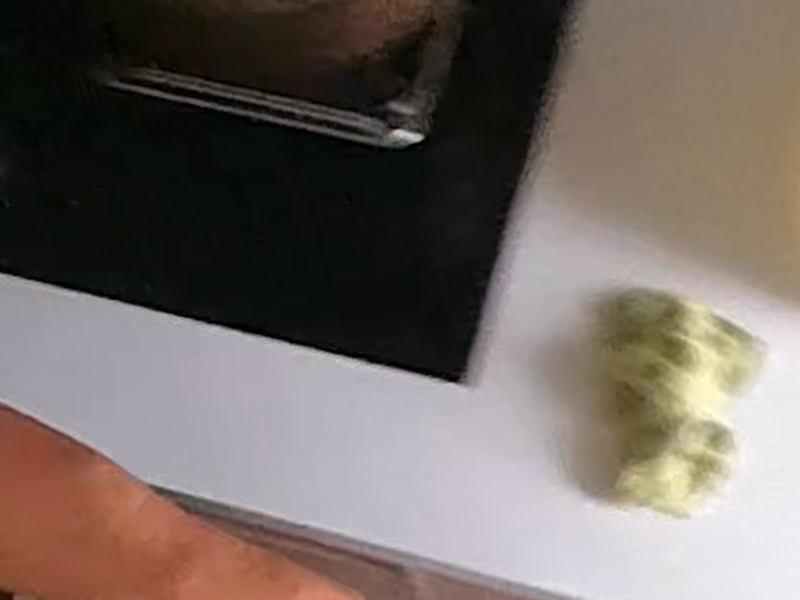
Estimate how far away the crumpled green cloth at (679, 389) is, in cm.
64.0
